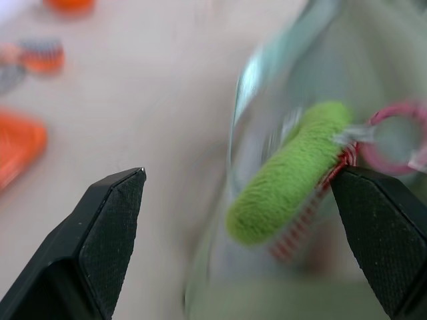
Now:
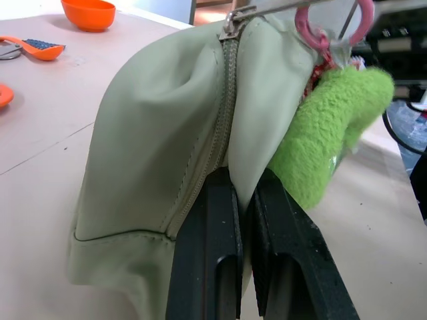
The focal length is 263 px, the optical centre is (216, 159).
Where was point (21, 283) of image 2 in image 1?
out of view
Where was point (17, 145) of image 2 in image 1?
[71, 188]
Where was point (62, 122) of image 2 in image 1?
[99, 148]
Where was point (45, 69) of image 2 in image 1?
[53, 86]
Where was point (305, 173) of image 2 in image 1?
moved
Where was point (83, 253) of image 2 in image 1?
out of view
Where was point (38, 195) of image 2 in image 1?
hidden
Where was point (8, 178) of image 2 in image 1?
hidden
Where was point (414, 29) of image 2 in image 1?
out of view
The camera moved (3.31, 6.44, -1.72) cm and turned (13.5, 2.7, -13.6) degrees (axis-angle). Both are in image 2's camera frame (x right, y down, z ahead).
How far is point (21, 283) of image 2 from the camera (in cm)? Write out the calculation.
Same point in image 1: out of view, so can't triangulate
Estimated depth ≈ 15.9 cm
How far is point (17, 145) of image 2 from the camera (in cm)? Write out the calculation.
Same point in image 1: (71, 188)
Lens distortion: too large to triangulate
Estimated depth ≈ 25.3 cm
